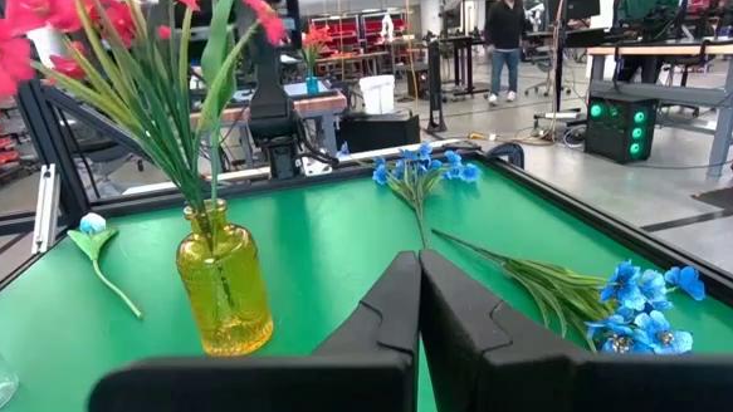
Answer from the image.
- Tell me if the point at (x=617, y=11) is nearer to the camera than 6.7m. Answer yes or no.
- Yes.
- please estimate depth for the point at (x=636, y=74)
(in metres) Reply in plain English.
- The depth is 3.25m.
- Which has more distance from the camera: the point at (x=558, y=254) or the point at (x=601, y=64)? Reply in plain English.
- the point at (x=601, y=64)
